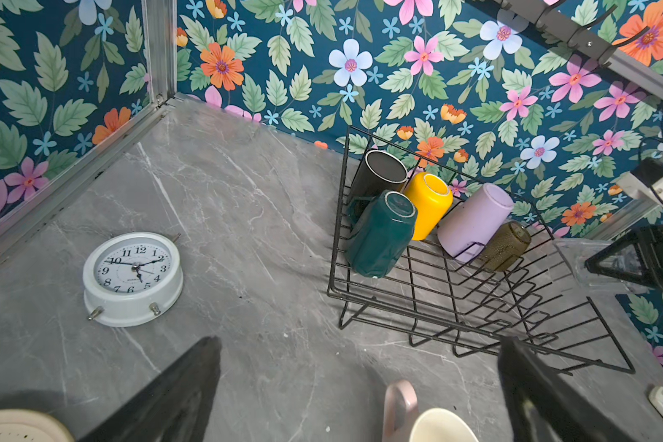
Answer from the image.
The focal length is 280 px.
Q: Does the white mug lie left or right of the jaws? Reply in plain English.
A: Right.
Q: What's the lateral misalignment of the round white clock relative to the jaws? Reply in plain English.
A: From here, 9.4 inches left.
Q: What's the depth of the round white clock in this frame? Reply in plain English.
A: Depth: 11.9 inches.
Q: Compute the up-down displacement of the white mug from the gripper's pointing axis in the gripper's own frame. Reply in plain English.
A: A correction of 8.6 inches down.
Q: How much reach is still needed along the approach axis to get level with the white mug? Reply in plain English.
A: 3.3 inches.
